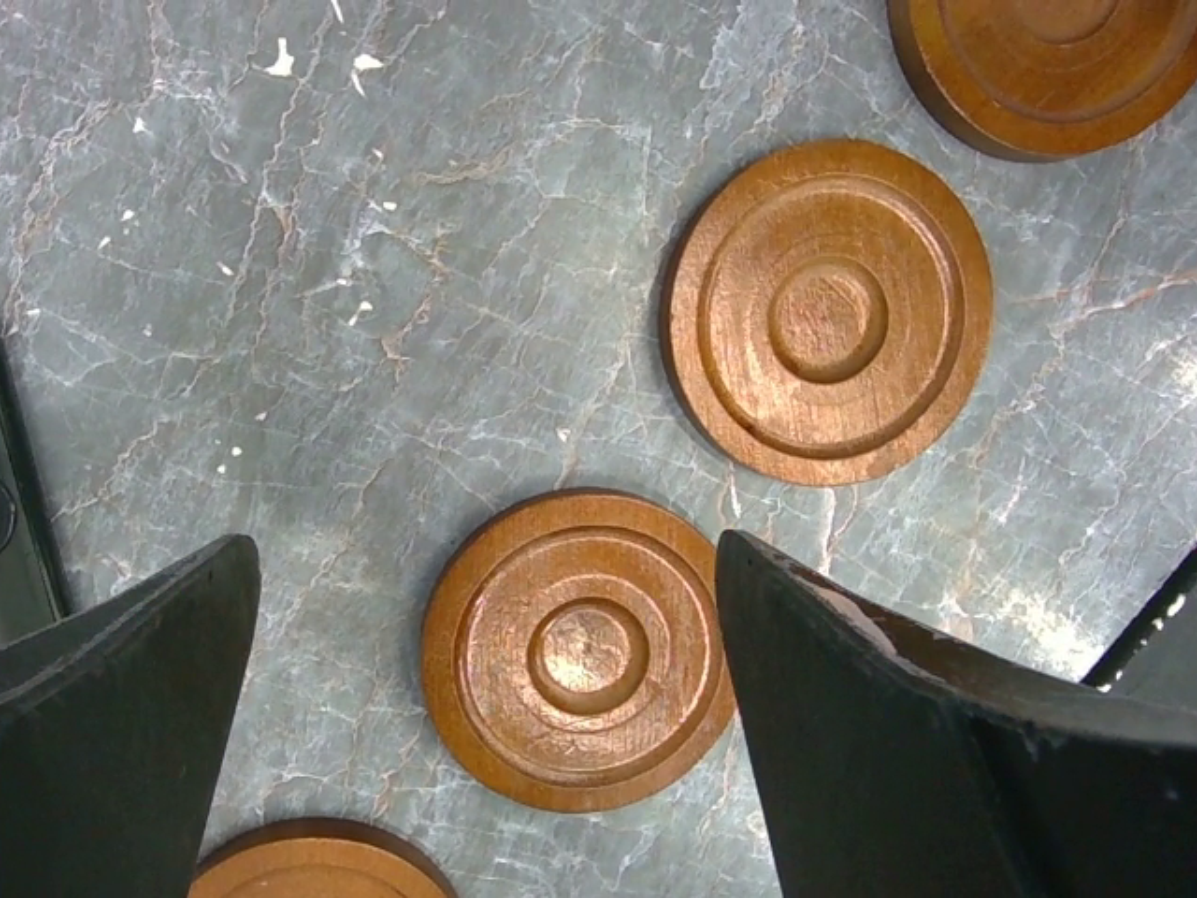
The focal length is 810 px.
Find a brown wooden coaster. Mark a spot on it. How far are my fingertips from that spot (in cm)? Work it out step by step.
Where the fingertips would meet: pixel (482, 553), depth: about 14.9 cm
Brown wooden coaster: pixel (829, 290), depth: about 26.1 cm
Ahead = object depth - fingertip depth = 26.1 - 14.9 = 11.2 cm
Right of the fingertips: about 11.1 cm
Down from the fingertips: about -7.1 cm
Distance = sqrt(ahead^2 + right^2 + down^2) = sqrt(11.2^2 + 11.1^2 + (-7.1)^2) = 17.3 cm
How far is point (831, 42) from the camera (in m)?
0.255
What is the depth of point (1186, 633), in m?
0.298
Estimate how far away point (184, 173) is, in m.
0.241
